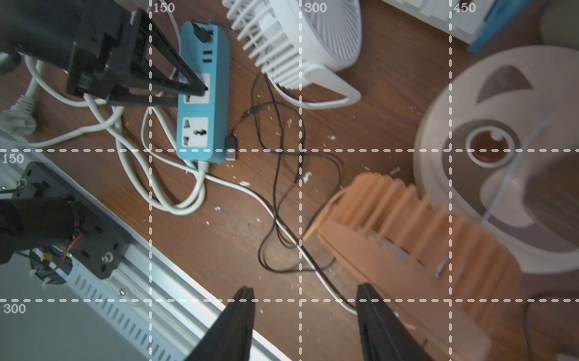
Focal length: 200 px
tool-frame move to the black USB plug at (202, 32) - Left 114 millimetres, up 128 millimetres, forward 225 millimetres.
